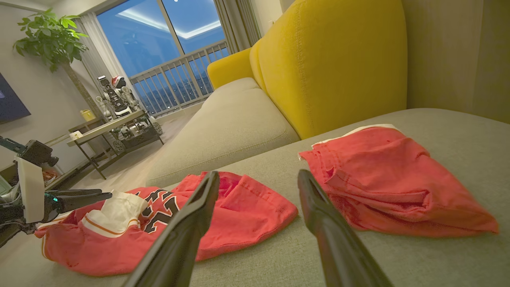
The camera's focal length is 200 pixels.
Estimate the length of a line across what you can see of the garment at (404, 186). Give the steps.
Real size ≈ 10.8 cm
Edge pixels: (359, 229), (433, 159)
Size in pixels = √((433 − 359)² + (229 − 159)²) = 102 px
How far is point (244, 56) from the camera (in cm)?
230.6
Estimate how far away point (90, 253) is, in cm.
28.1
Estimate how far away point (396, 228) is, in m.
0.178
